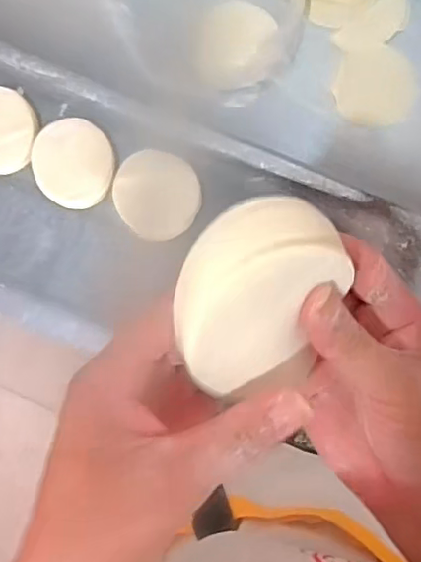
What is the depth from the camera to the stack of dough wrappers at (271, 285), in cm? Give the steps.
Edges: (261, 196), (261, 390)
True size across the view ≈ 8.6 cm
Size in pixels = 390 − 196 = 194 px
Focal length ≈ 580 px
Distance = focal length × true size / size in pixels = 580 × 8.6 / 194 = 25.7 cm
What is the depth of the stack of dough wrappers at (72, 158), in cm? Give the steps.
Edges: (74, 117), (74, 210)
True size across the view ≈ 9.7 cm
Size in pixels = 210 − 117 = 93 px
Distance = focal length × true size / size in pixels = 580 × 9.7 / 93 = 60.5 cm
